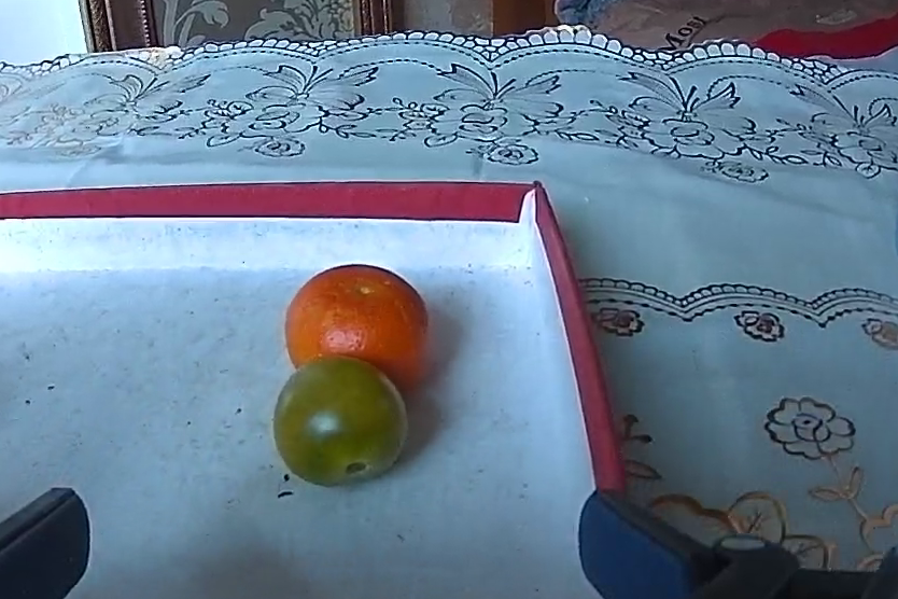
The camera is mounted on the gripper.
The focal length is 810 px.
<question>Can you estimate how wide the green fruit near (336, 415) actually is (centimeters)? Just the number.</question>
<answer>3</answer>
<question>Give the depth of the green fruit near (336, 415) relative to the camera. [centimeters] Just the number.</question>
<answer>20</answer>
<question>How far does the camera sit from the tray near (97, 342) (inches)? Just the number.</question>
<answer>11</answer>
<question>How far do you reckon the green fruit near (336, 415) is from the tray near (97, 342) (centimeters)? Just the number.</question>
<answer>12</answer>
